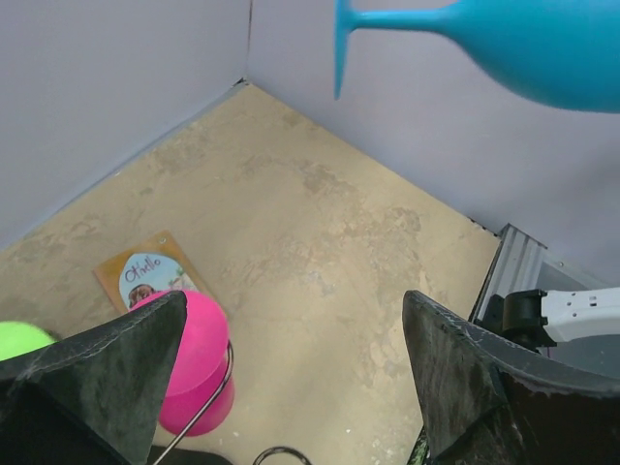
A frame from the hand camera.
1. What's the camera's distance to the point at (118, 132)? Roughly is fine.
69 centimetres
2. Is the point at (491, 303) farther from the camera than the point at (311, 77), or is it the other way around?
The point at (311, 77)
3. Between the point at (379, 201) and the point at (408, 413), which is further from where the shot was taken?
The point at (379, 201)
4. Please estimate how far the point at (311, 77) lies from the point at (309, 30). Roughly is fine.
10 centimetres
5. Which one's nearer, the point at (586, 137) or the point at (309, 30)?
The point at (586, 137)
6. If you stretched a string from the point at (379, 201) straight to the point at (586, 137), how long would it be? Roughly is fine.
39 centimetres
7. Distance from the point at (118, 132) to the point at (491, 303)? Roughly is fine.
78 centimetres
